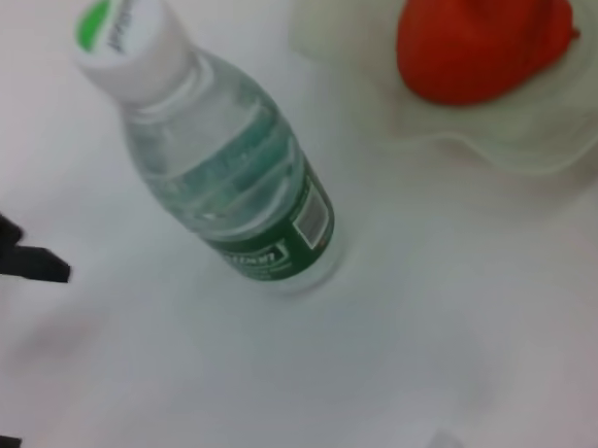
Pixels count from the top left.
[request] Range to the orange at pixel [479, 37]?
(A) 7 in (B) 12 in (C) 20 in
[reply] (B) 12 in
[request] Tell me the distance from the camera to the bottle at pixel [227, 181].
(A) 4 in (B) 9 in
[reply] (B) 9 in
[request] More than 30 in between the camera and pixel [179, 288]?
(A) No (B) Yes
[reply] (A) No
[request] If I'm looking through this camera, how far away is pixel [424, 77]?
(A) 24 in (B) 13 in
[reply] (B) 13 in
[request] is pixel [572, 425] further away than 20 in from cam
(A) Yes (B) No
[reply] (B) No
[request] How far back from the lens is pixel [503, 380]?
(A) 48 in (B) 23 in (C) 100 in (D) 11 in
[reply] (D) 11 in
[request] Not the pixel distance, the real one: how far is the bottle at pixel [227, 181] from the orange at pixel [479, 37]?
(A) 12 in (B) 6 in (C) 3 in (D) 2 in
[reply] (B) 6 in
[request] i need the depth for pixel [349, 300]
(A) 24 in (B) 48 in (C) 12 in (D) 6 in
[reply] (C) 12 in
